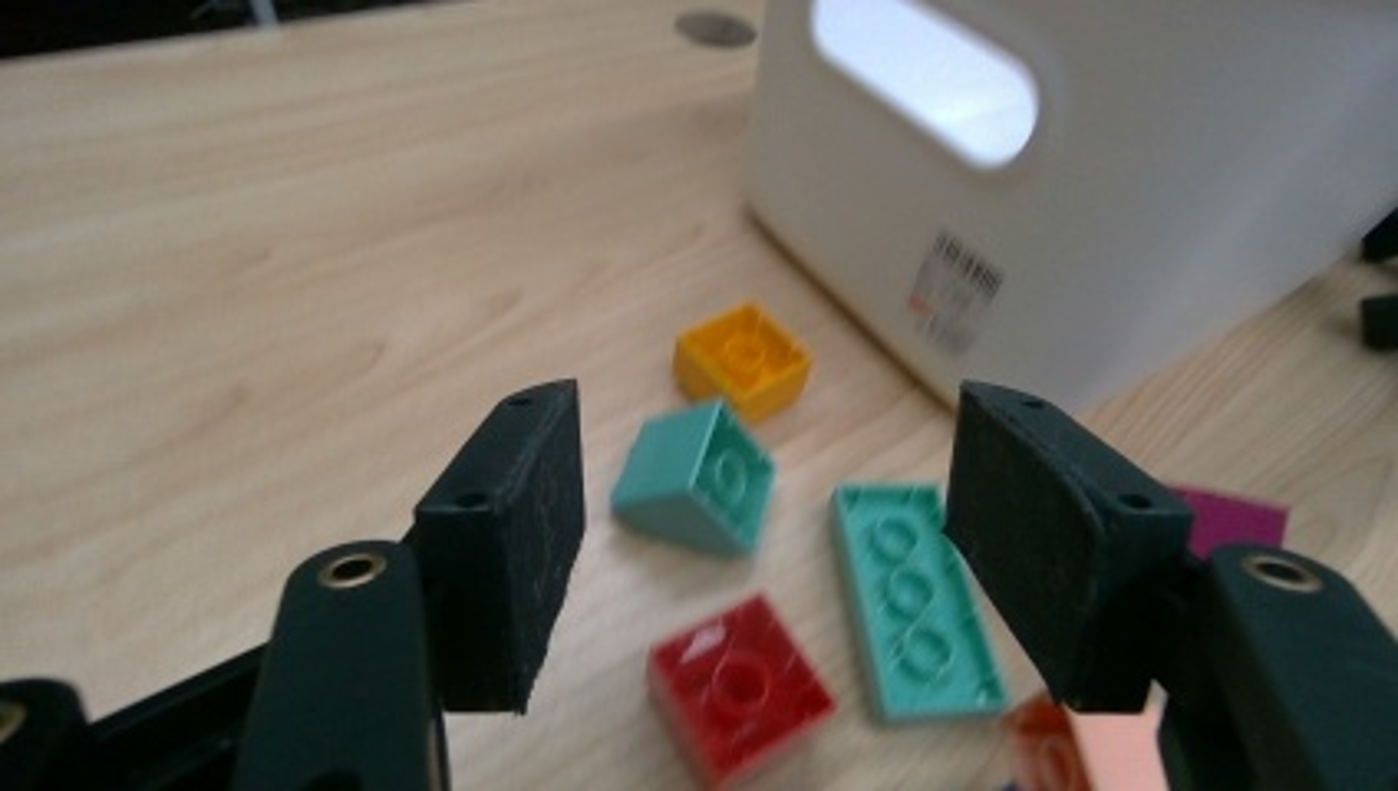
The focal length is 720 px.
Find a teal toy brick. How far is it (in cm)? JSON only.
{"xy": [928, 660], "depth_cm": 18.2}
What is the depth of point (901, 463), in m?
0.233
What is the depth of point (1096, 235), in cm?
17.4
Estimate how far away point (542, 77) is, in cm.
36.3
